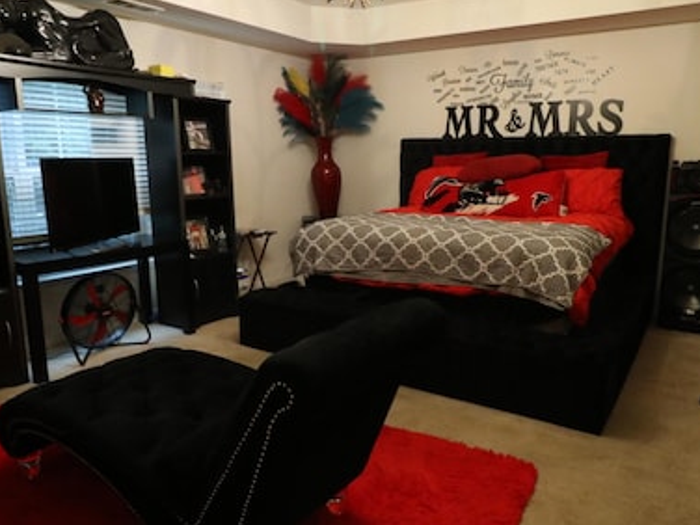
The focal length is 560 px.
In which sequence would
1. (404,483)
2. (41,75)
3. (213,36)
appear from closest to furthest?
(404,483) → (41,75) → (213,36)

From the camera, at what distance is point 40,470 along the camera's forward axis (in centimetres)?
224

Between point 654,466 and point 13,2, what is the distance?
3.83m

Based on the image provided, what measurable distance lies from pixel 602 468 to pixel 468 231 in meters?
1.36

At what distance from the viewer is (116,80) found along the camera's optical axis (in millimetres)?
3483

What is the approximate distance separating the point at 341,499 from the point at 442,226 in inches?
68.8

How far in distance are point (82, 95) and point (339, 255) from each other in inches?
80.2

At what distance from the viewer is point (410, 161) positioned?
204 inches

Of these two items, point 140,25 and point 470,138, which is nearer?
point 140,25

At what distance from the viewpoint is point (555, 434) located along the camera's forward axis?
2.46m

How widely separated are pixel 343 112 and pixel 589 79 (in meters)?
2.25

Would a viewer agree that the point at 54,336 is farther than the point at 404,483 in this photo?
Yes

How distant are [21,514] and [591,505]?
2.03 meters

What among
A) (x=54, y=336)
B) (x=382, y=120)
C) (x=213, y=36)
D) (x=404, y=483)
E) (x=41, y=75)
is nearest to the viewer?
(x=404, y=483)

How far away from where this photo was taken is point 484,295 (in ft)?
9.79

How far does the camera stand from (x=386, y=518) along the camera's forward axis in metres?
1.93

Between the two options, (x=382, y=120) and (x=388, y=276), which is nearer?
(x=388, y=276)

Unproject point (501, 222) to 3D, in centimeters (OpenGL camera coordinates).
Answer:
(93, 24, -337)

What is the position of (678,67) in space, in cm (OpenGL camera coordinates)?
(242, 143, -403)

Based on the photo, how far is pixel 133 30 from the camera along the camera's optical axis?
3983mm

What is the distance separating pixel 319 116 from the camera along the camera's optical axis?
5.36 metres

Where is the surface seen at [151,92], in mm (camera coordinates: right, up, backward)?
(-1301, 1124, -3754)

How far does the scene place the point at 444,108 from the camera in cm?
510
